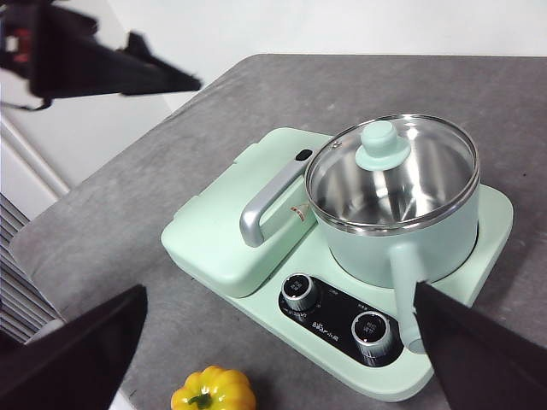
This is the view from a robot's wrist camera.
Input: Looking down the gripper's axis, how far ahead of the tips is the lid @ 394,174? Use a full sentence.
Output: The forward distance from the fingertips along the approach axis to the lid @ 394,174 is 226 mm.
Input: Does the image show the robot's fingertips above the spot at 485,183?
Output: No.
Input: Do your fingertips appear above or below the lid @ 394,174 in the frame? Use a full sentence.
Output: In the frame, the fingertips are below the lid @ 394,174.
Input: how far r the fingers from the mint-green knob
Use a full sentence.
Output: The mint-green knob lies roughly 239 mm from the fingertips.
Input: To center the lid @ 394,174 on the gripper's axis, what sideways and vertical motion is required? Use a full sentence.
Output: To line the gripper up with the lid @ 394,174 in its own frame, it should move 101 mm to the right and 28 mm down.
